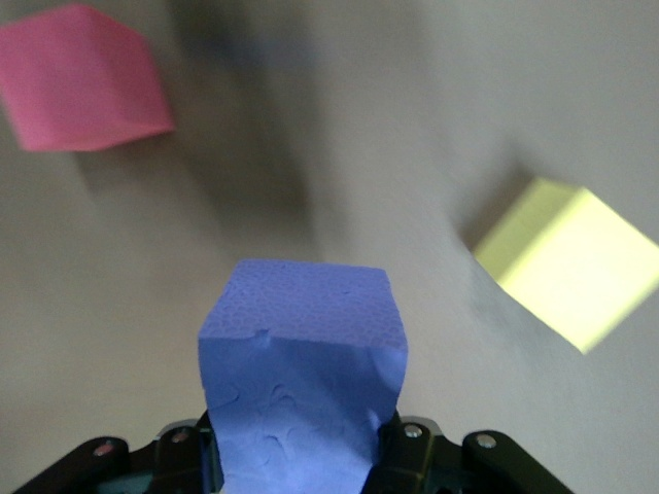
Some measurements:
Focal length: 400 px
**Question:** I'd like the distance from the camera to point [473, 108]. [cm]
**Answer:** Around 24.3 centimeters.

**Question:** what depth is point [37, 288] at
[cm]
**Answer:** Around 29.9 centimeters.

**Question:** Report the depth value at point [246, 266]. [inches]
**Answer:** Around 6.2 inches.

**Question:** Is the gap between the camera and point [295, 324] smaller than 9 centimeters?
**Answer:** No.

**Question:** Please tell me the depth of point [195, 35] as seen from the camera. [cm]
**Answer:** Around 24.6 centimeters.

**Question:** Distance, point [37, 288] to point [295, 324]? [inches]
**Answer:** Around 11.0 inches.

